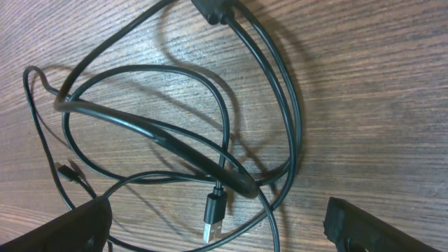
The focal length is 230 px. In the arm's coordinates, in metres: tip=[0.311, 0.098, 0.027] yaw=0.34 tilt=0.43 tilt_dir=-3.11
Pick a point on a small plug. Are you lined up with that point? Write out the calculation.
Small plug: at (217, 198)
Going straight down, the gripper lands at: (249, 168)
Offset right in the image ≈ -0.015 m
Offset up in the image ≈ -0.017 m
Image right, in the arm's axes = (cos(yaw), sin(yaw)) = (cos(0.34), sin(0.34)) = (0.943, 0.333)
Image up, in the arm's axes = (-sin(yaw), cos(yaw)) = (-0.333, 0.943)
Move = offset right × image right + offset up × image up = -0.015 × (0.943, 0.333) + (-0.017) × (-0.333, 0.943) = (-0.008, -0.021) m
Goal = tip + move = (0.311, 0.098) + (-0.008, -0.021) = (0.303, 0.077) m
Length of the move = √((-0.008)² + (-0.021)²) = 0.022 m
Lined up (within 0.02 m)? 0.022 ≥ 0.02, so no
